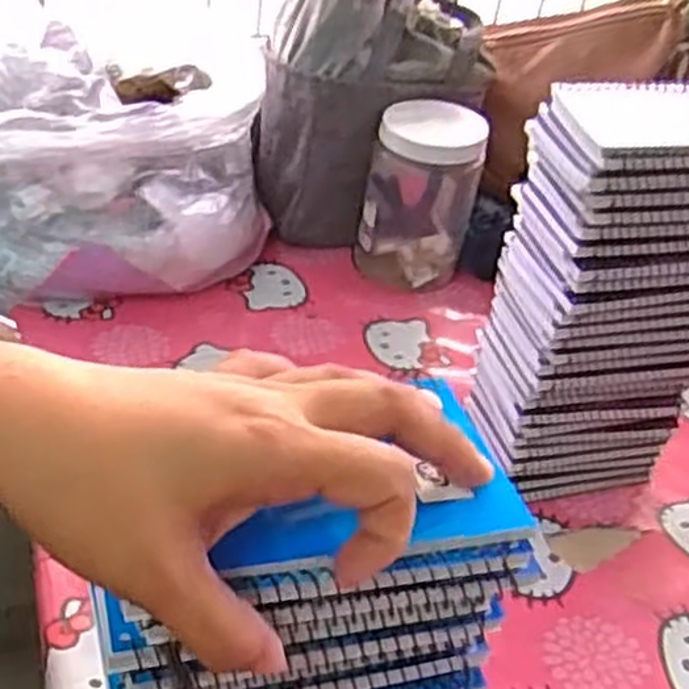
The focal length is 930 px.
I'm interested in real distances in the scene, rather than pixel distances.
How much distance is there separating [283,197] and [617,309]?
42.2cm

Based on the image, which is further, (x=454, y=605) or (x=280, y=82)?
(x=280, y=82)

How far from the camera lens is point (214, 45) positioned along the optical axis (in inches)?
37.98

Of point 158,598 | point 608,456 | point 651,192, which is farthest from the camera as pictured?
point 608,456

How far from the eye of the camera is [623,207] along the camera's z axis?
57.8 cm

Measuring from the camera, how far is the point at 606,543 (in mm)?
695

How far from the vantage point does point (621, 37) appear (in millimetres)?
1004

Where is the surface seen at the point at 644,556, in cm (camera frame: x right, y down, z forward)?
(21.6, 15.5, 68.9)

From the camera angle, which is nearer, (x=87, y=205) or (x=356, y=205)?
(x=87, y=205)

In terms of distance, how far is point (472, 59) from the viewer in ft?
2.99

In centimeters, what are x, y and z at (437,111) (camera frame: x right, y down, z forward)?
(8.3, -21.4, 89.8)

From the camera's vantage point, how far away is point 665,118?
616mm

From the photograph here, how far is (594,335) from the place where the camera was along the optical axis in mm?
630

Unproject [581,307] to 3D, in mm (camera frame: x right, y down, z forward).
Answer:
(147, -22, 607)

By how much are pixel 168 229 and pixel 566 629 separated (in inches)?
18.00

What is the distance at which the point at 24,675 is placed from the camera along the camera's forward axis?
49.94 inches

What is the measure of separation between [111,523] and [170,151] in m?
0.57

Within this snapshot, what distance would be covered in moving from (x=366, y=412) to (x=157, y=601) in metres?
0.09

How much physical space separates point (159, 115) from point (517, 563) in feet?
1.84

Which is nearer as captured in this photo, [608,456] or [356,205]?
[608,456]

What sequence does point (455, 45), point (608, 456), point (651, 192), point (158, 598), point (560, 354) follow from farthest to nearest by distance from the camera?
point (455, 45), point (608, 456), point (560, 354), point (651, 192), point (158, 598)

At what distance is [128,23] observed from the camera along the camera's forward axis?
3.042 feet

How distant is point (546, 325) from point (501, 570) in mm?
342
